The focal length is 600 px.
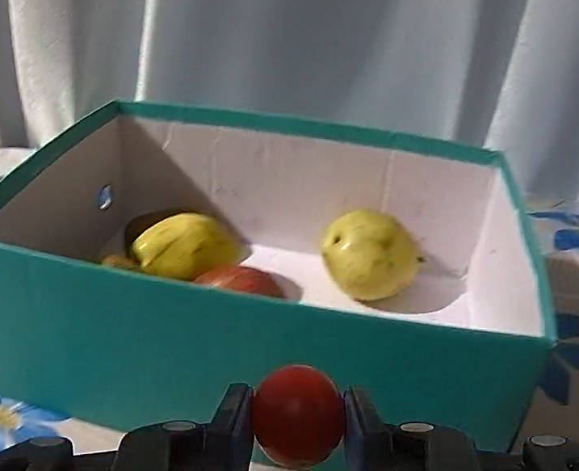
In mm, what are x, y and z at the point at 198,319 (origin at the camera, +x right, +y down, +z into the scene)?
(-38, 35, 248)

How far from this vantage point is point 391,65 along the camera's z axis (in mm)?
548

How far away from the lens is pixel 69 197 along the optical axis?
0.389 meters

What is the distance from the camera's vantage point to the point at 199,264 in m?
0.368

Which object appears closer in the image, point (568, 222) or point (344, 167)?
point (344, 167)

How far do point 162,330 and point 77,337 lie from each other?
49 mm

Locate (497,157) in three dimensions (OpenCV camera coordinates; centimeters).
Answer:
(14.3, -5.5, 39.6)

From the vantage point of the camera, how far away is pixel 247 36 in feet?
1.730

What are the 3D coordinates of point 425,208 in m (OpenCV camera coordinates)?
(0.098, -0.020, 0.430)

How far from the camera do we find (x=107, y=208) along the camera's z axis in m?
0.450

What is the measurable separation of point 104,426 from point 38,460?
0.801 ft

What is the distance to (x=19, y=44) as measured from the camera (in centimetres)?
52.7

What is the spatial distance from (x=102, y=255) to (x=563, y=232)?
40.8 centimetres

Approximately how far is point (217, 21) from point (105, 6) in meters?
0.108

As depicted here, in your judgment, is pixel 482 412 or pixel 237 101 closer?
pixel 482 412

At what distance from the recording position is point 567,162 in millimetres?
568

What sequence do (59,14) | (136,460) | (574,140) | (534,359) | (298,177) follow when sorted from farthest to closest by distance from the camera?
(574,140) → (59,14) → (298,177) → (534,359) → (136,460)

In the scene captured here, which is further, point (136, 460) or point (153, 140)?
point (153, 140)

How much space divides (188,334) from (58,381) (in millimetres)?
94

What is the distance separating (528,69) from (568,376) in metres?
0.305

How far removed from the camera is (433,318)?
0.407m

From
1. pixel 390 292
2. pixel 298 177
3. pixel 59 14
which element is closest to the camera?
pixel 390 292

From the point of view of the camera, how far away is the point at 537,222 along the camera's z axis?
538 mm
